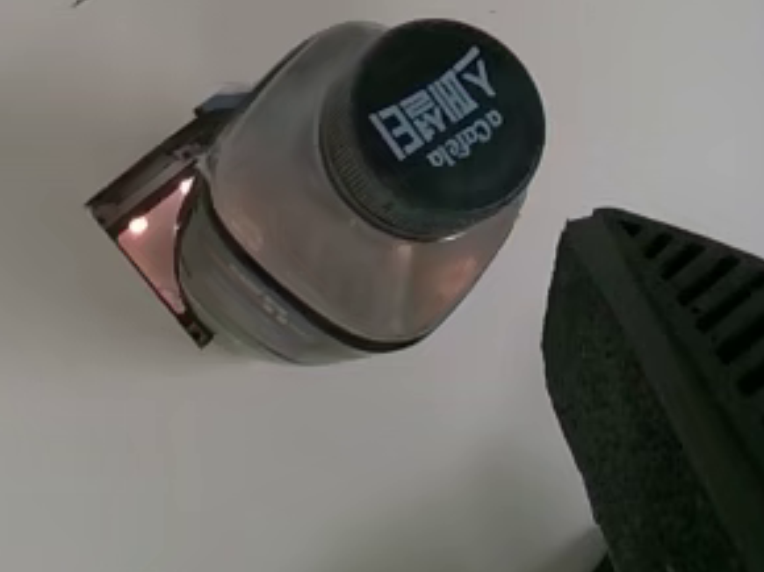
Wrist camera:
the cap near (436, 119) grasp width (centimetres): 4.1
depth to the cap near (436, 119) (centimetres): 18.4
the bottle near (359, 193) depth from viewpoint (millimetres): 187
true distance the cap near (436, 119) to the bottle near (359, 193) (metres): 0.019
